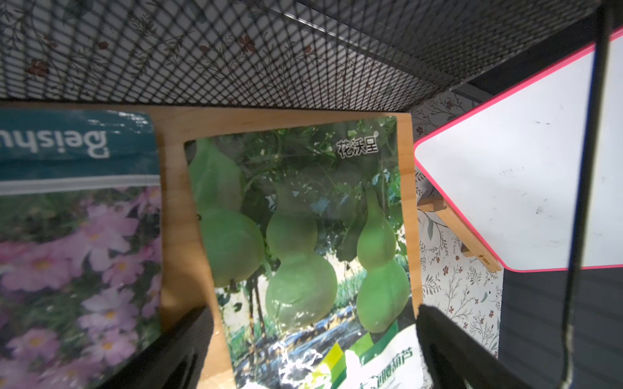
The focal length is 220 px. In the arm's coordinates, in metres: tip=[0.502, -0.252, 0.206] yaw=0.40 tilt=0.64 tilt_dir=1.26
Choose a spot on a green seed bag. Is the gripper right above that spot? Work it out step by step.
Green seed bag: at (297, 196)
Where the gripper would land: (293, 296)
Offset right in the image: about 0.001 m
Offset up in the image: about 0.049 m
Image right, in the arm's axes = (cos(yaw), sin(yaw)) = (cos(0.40), sin(0.40)) = (0.921, 0.389)
Image up, in the arm's axes = (-sin(yaw), cos(yaw)) = (-0.389, 0.921)
Move = offset right * image right + offset up * image up = 0.001 * (0.921, 0.389) + 0.049 * (-0.389, 0.921) = (-0.018, 0.046) m
Goal = tip + move = (0.502, -0.252) + (-0.018, 0.046) = (0.484, -0.206) m
Length of the move = sqrt((-0.018)^2 + 0.046^2) = 0.049 m
Lined up (within 0.02 m)? 0.049 >= 0.02, so no
